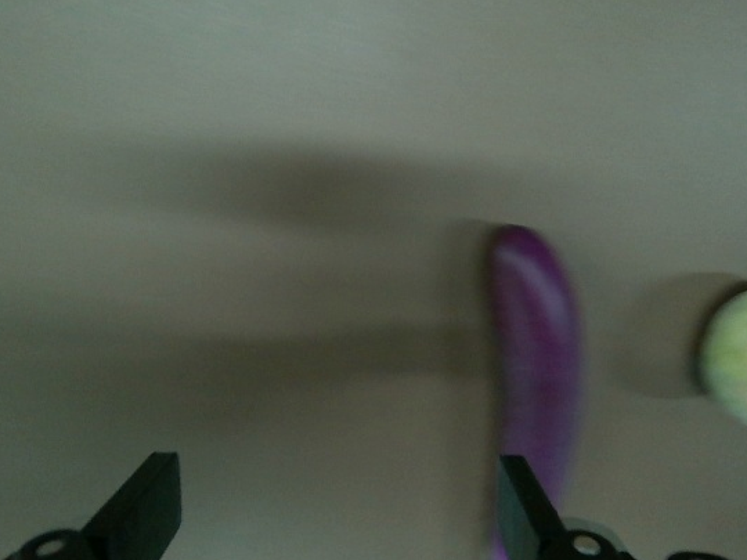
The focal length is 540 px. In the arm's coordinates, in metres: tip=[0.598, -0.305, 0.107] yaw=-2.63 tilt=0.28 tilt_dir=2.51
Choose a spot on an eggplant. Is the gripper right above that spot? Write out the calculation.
Eggplant: pixel (533, 340)
Where the gripper would land: (325, 310)
Offset right in the image ≈ 0.098 m
Offset up in the image ≈ -0.011 m
Image right, in the arm's axes = (cos(yaw), sin(yaw)) = (cos(-2.63), sin(-2.63)) = (-0.872, -0.490)
Image up, in the arm's axes = (-sin(yaw), cos(yaw)) = (0.490, -0.872)
Move = offset right · image right + offset up · image up = 0.098 · (-0.872, -0.490) + (-0.011) · (0.490, -0.872) = (-0.091, -0.038) m
Goal = tip + move = (0.598, -0.305) + (-0.091, -0.038) = (0.507, -0.343) m
Distance to move = √((-0.091)² + (-0.038)²) = 0.099 m
Lined up (within 0.02 m)? 0.099 ≥ 0.02, so no
